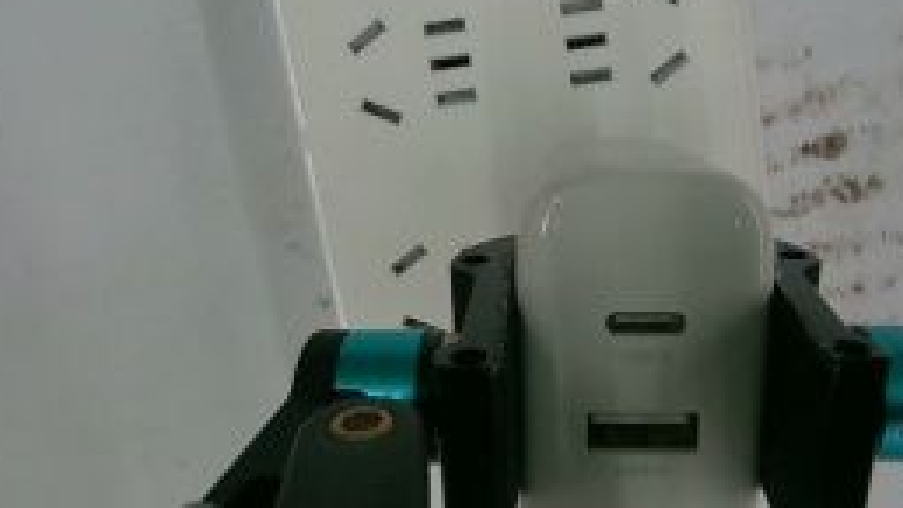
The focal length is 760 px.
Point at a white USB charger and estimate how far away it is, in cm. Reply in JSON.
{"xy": [642, 373], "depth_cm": 9.2}
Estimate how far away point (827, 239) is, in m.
0.174
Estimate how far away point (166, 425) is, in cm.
18.3
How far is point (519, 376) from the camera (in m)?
0.095
